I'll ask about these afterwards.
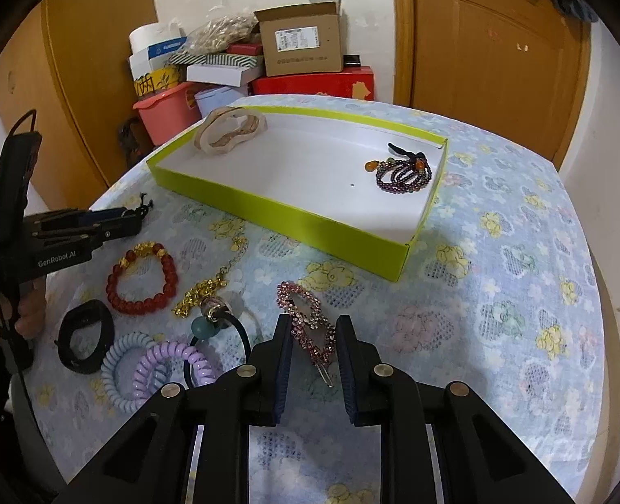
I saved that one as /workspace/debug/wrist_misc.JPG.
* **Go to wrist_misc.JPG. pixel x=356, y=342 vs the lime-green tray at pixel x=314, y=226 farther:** the lime-green tray at pixel x=314, y=226
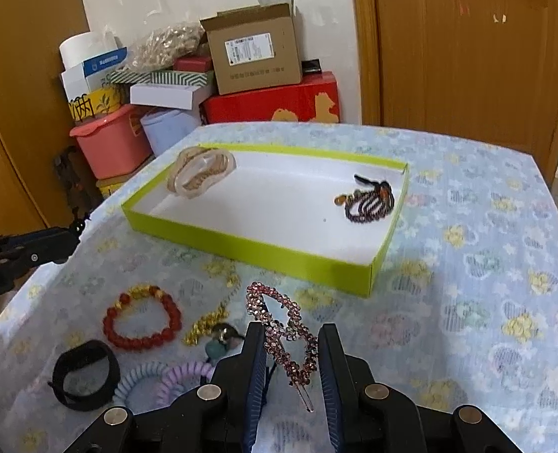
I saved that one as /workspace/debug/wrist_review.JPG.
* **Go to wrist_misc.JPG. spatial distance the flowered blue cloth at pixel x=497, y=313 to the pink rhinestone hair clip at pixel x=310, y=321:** 114 millimetres
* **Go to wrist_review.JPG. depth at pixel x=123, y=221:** 353 millimetres
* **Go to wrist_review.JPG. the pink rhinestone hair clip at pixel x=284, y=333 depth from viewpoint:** 126 millimetres
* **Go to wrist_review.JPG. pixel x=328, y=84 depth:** 808 millimetres
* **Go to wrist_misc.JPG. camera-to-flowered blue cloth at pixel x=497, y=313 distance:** 118 millimetres
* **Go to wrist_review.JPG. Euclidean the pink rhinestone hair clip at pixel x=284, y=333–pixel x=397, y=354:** 93 millimetres
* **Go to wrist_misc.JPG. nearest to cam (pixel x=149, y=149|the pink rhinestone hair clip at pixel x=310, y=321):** the pink rhinestone hair clip at pixel x=310, y=321
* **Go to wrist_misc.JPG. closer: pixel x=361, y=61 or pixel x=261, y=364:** pixel x=261, y=364
